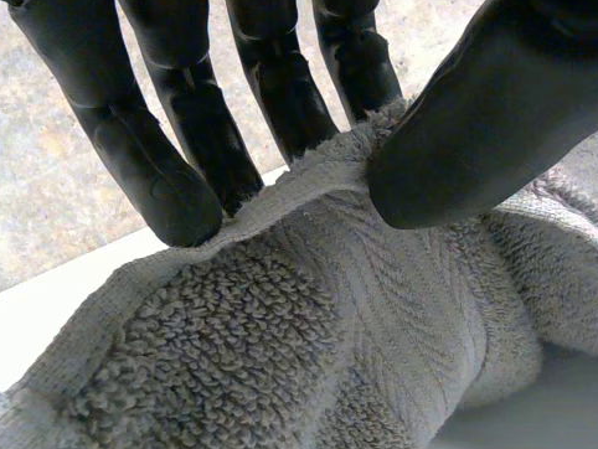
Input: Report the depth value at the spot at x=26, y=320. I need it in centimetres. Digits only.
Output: 52.8
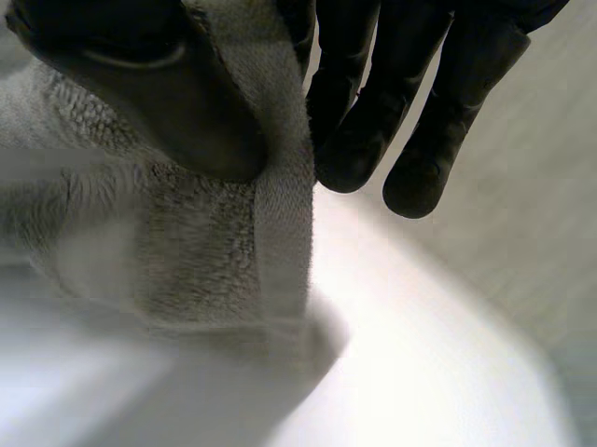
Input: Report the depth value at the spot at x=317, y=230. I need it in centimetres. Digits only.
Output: 52.0
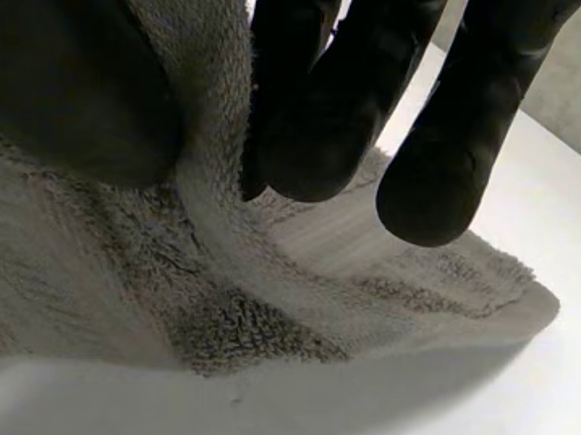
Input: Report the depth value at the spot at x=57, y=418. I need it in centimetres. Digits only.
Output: 15.1
